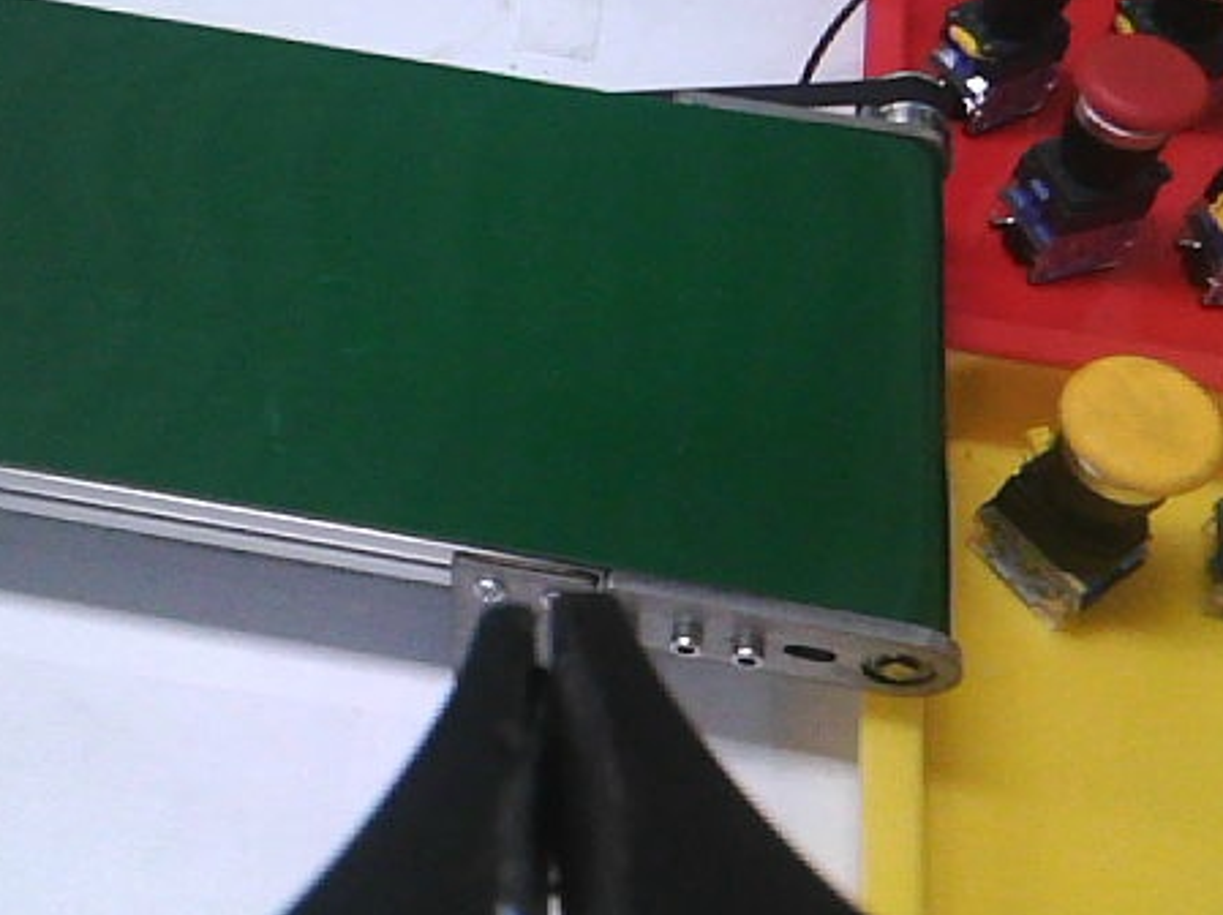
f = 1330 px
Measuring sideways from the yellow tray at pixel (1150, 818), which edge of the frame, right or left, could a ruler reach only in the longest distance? left
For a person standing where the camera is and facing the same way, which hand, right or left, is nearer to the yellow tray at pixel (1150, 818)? right
